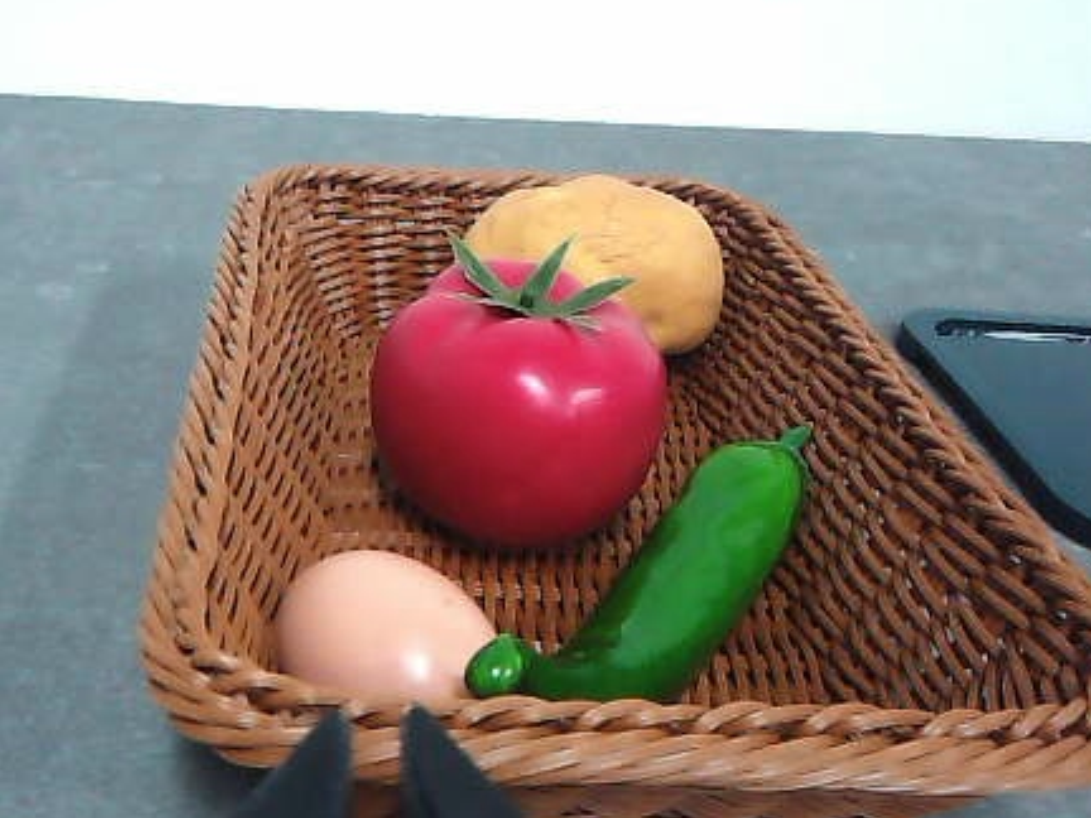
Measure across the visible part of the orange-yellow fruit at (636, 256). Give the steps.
Actual size ≈ 8.1 cm
Edges: (512, 192), (721, 301)
Apparent size = √((721 − 512)² + (301 − 192)²) = 236 px
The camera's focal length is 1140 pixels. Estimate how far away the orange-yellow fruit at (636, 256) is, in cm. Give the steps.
Depth = focal length × actual size ÷ apparent size = 1140 × 8.1 ÷ 236 = 39.1 cm
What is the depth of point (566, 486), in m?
0.300
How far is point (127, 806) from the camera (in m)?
0.260
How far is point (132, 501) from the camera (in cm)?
35.8
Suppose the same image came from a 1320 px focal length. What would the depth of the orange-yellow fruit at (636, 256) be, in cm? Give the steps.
Depth = focal length × actual size ÷ apparent size = 1320 × 8.1 ÷ 236 = 45.3 cm
